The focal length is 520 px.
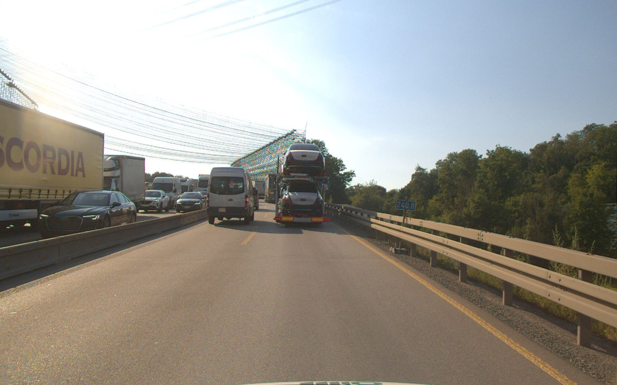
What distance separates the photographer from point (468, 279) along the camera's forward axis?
9.84 meters

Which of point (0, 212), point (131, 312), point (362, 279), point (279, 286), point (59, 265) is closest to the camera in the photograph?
point (131, 312)

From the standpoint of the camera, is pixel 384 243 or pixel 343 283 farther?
pixel 384 243

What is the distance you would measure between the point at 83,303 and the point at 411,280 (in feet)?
17.2

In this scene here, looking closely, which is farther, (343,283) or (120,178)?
(120,178)

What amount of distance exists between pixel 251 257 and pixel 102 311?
5646 millimetres

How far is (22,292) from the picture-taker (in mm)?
7737

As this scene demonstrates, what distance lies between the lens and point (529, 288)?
6255mm

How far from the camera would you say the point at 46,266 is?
9982 mm

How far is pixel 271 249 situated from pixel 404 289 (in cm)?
657

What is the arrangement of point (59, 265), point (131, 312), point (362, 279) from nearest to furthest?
point (131, 312), point (362, 279), point (59, 265)

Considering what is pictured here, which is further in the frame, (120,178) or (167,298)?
(120,178)

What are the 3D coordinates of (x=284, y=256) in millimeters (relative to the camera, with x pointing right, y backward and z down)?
(-718, -12652, 1552)

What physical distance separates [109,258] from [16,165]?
7035mm

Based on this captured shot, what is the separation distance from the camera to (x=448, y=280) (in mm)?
9289

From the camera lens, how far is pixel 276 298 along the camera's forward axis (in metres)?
7.47

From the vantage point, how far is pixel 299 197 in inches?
905

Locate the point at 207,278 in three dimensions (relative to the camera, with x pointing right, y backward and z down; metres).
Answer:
(-1.85, -9.10, 1.49)

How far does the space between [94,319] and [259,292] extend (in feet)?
8.17

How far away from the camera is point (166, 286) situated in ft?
27.6

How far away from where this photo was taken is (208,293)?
25.4ft

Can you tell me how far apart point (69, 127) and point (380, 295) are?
17.1 meters

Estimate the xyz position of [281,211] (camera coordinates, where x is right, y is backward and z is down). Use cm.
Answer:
(-157, -2570, 103)
